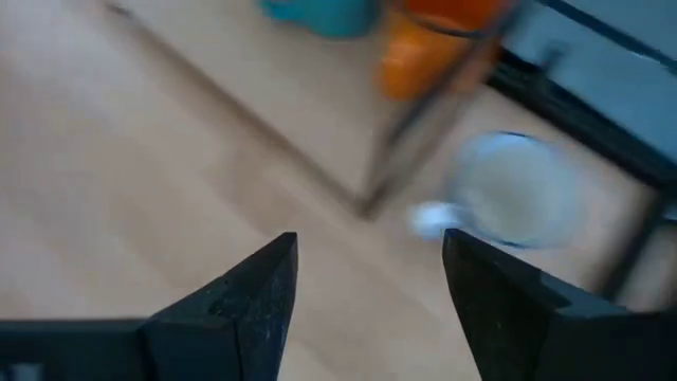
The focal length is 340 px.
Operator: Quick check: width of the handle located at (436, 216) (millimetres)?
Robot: 50 millimetres.
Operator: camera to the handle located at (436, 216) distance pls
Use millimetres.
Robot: 344 millimetres.
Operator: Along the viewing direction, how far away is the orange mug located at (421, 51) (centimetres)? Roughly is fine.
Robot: 28 centimetres.
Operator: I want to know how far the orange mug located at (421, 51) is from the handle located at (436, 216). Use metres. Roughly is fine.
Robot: 0.16 metres.
